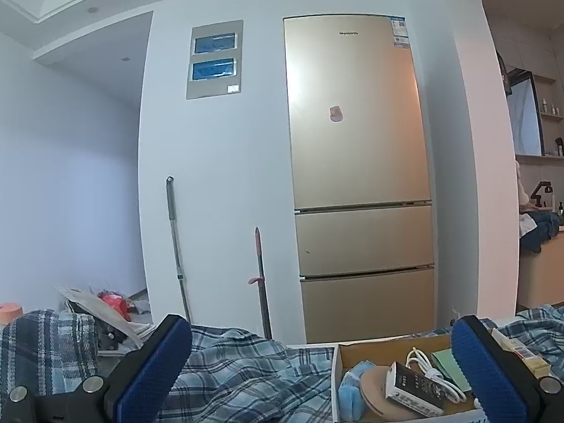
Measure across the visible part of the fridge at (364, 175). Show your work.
True span ≈ 51.6 cm
Opposite edges: (293, 181), (427, 170)
Span in pixels = sqrt((427 - 293)^2 + (181 - 170)^2) = 134 px
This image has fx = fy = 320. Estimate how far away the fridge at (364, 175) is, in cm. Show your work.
Distance = focal length * true span / span in pixels = 320 * 51.6 / 134 = 123.2 cm
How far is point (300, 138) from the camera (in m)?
1.131
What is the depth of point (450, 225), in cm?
154.7
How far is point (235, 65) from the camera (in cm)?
159.7
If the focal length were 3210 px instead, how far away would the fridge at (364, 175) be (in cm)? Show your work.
Distance = focal length * true span / span in pixels = 3210 * 51.6 / 134 = 1236.1 cm
